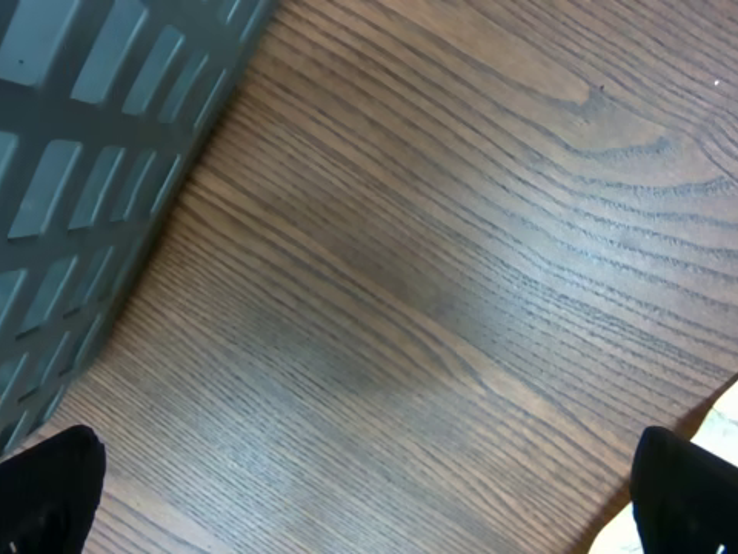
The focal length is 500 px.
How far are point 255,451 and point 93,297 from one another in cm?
11.6

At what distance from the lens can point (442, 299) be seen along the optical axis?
0.763 feet

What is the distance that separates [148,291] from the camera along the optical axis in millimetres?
245

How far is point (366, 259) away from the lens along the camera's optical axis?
234 millimetres

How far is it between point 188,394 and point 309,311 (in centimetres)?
7.7

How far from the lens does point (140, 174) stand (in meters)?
0.161

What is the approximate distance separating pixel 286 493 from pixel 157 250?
13.8 cm

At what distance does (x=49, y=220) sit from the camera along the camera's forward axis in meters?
0.125

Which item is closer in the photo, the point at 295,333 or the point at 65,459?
the point at 65,459

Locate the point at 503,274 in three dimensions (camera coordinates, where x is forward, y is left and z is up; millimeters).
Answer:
(229, -61, 1)

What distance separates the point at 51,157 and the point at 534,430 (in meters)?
0.219

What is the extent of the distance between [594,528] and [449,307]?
0.129m

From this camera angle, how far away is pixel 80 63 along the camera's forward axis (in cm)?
10.4

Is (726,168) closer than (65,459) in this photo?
No

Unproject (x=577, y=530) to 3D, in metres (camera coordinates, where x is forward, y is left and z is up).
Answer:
(0.240, -0.100, -0.122)

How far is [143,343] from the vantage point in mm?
248

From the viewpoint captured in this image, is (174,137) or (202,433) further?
(202,433)

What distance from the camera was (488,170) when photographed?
0.735 feet

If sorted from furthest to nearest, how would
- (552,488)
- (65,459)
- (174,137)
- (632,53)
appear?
(552,488)
(632,53)
(174,137)
(65,459)

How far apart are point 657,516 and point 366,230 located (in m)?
0.166

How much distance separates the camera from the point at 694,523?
0.078 m

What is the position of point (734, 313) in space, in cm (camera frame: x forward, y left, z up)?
(22.2, -16.2, -1.6)

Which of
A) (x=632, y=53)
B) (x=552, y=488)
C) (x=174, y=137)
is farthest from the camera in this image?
(x=552, y=488)
